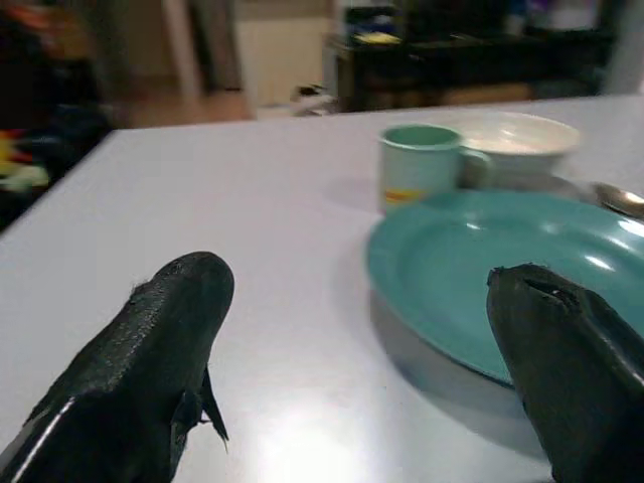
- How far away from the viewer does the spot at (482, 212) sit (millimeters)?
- 366 mm or so.
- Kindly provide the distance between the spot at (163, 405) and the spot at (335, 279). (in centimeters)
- Best guess: 25.6 cm.
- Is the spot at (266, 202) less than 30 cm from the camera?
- No
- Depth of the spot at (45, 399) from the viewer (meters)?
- Depth: 0.057 m.
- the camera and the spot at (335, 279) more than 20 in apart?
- No
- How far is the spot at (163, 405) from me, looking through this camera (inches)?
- Approximately 2.6 in.
